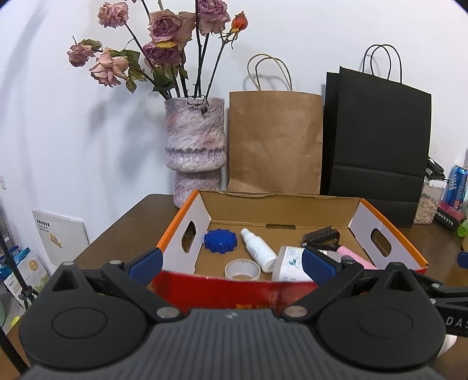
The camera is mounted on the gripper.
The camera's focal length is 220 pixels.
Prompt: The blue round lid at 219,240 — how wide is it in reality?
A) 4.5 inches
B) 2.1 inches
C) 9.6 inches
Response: B)

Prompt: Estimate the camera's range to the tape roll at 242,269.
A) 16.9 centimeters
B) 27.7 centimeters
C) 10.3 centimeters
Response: B)

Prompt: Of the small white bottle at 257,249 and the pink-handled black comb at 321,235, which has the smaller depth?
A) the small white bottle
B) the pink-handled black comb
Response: A)

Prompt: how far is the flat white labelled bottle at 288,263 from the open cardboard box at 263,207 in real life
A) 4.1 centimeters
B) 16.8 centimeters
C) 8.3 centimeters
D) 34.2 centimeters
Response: B)

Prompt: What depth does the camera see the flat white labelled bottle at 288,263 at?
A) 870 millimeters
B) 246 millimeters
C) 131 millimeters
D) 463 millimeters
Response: B)

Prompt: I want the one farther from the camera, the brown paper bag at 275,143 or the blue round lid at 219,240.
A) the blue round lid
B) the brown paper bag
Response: B)

